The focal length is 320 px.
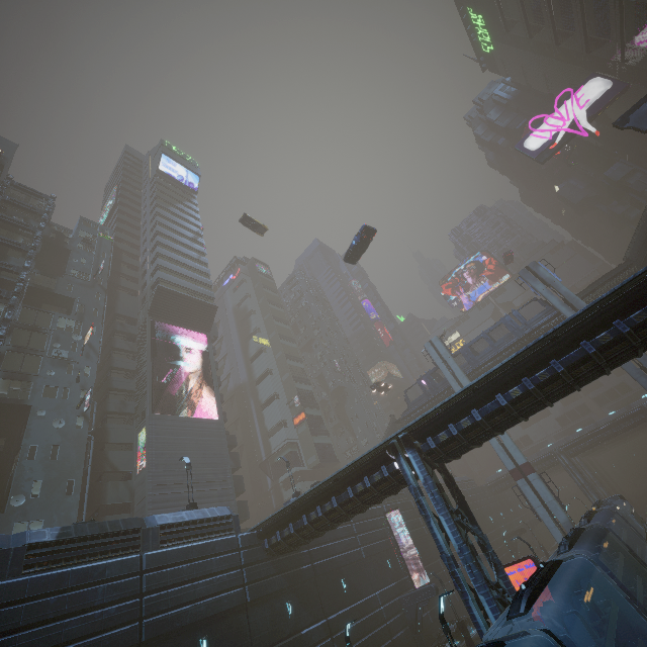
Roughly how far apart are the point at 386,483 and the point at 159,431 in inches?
1053

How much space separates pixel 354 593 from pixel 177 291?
40.6 m

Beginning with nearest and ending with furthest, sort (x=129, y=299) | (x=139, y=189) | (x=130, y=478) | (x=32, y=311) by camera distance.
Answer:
(x=130, y=478) → (x=32, y=311) → (x=129, y=299) → (x=139, y=189)

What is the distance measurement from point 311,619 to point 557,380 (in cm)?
2163

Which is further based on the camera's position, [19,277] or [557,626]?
[19,277]

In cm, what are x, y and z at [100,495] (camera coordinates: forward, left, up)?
(2962, 2041, -1578)

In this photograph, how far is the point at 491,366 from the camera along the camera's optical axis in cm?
3872

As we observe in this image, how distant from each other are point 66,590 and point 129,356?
31178mm

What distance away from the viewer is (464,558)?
14055 mm

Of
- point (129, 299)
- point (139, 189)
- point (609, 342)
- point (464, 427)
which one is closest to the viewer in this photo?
point (609, 342)

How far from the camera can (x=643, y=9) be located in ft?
126

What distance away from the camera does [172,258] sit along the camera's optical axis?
50.8m

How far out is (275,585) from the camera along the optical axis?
21.0 metres

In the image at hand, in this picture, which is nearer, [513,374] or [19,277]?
[513,374]

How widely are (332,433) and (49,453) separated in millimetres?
58414

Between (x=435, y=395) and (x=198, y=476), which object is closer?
(x=198, y=476)

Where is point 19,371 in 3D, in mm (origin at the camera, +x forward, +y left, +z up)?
(30188, 28348, -4481)

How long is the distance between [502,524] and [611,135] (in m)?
72.4

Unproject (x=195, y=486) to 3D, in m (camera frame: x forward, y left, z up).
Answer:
(33.06, 13.07, -16.69)

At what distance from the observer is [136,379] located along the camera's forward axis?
39.3 m

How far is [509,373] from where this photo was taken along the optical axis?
1473cm

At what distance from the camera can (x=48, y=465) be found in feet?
89.3

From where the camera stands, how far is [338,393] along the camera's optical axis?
79812 millimetres
